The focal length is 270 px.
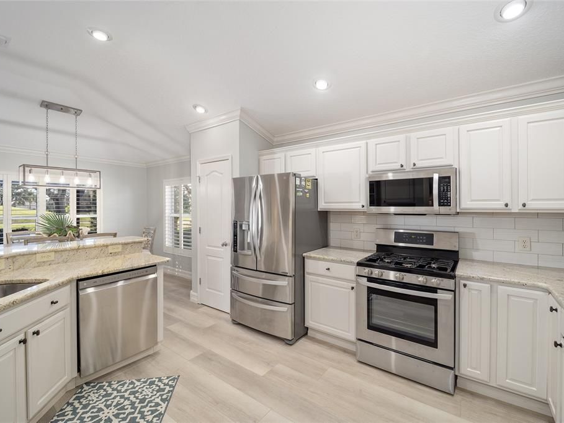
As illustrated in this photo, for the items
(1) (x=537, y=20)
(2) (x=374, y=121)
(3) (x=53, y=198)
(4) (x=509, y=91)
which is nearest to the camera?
(1) (x=537, y=20)

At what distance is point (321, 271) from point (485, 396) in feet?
5.45

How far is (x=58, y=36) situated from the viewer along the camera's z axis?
96.7 inches

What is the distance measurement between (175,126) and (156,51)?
1724 mm

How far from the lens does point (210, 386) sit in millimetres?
2285

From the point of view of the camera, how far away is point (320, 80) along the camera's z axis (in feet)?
9.02

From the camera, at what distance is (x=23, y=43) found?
8.33ft

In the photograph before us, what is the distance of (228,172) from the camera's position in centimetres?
367

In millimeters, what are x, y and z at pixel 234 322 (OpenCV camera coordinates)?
(-590, 1394, 3412)

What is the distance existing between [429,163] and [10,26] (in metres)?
3.89

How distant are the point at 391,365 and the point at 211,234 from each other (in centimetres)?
269

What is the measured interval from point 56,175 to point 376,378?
4.25 meters

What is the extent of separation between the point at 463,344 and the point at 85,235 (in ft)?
18.2

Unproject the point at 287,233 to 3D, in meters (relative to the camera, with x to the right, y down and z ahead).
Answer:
(0.06, 0.24, 2.93)

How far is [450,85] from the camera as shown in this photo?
101 inches

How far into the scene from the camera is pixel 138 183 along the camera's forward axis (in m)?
6.70

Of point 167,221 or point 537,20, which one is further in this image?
point 167,221

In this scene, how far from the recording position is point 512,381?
1.97 metres

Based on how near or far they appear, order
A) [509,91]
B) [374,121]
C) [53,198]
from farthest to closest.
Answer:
[53,198], [374,121], [509,91]

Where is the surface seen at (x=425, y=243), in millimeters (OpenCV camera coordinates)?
(1493, 332, 2768)

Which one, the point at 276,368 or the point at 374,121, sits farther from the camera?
the point at 374,121

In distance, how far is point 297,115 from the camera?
3441 mm

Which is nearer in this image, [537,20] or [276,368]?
[537,20]
